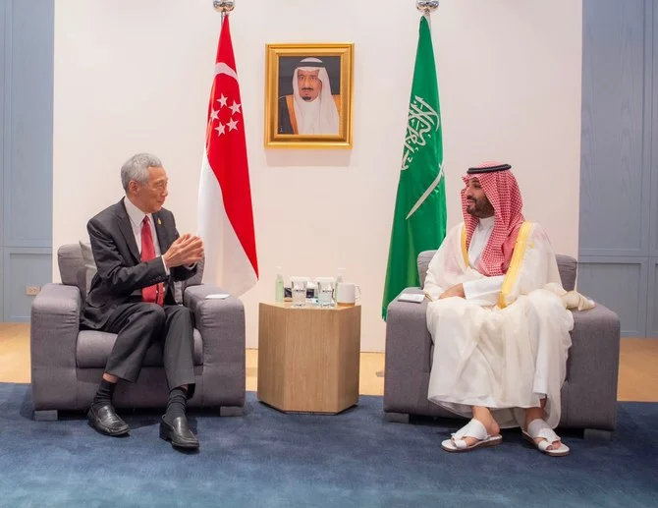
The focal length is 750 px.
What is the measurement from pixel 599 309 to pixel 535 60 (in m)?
2.18

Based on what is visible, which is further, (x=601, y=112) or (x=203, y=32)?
(x=601, y=112)

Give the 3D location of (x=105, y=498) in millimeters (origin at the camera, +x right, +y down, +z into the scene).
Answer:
(-676, 740, 2262)

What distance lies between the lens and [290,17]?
484 centimetres

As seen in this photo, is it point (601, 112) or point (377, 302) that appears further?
point (601, 112)

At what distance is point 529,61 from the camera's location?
4.79 meters

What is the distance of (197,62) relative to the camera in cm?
486

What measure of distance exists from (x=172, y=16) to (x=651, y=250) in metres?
3.94

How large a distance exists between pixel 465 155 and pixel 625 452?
2.43 m

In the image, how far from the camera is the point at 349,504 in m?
2.27

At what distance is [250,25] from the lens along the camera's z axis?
4.84 metres

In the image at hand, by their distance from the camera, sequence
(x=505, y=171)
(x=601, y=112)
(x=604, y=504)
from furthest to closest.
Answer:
(x=601, y=112)
(x=505, y=171)
(x=604, y=504)

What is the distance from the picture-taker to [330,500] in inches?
90.5

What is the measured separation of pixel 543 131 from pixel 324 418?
255 centimetres

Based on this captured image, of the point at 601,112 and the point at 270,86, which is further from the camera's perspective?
the point at 601,112

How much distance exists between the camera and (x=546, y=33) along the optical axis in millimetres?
4781

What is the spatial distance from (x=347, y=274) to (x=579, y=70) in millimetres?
1983

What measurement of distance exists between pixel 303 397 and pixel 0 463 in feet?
4.23

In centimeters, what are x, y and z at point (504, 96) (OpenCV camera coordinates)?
(113, -101, 482)

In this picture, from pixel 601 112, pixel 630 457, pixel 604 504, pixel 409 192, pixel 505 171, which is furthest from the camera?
pixel 601 112

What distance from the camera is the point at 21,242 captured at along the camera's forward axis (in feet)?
19.7

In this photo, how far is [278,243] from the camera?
4.90 metres

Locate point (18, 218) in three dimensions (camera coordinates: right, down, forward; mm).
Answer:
(-2489, -283, 5988)
